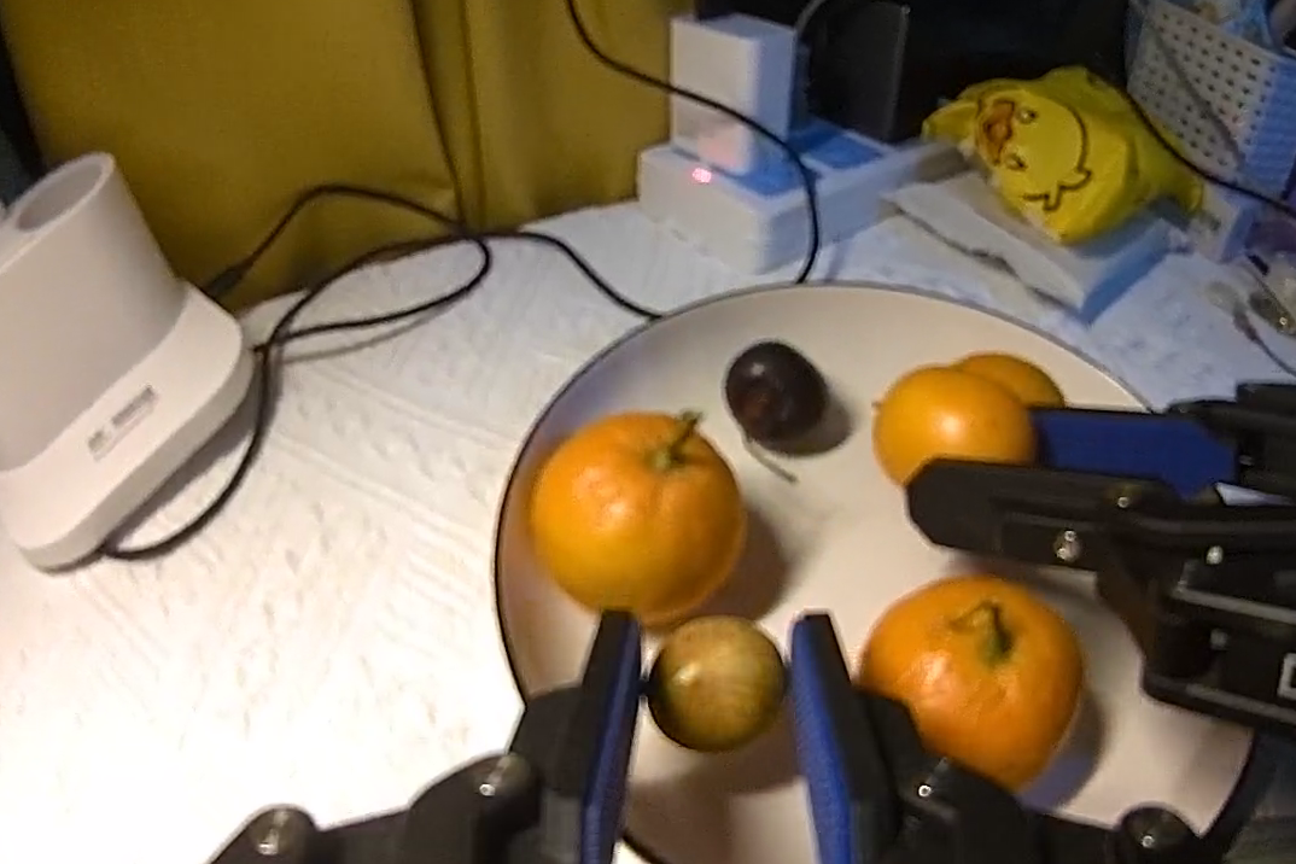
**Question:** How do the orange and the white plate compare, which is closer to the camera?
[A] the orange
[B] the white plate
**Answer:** [A] the orange

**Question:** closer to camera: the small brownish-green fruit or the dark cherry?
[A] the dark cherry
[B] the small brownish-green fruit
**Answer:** [B] the small brownish-green fruit

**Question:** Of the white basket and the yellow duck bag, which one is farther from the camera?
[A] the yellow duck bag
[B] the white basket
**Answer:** [B] the white basket

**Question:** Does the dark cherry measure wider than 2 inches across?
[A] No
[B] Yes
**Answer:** [A] No

